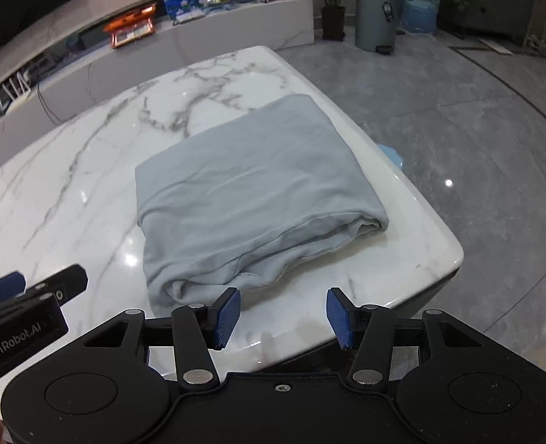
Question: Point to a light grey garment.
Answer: (254, 193)

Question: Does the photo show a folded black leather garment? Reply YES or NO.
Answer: NO.

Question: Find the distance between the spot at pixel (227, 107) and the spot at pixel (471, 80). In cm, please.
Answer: 158.1 cm.

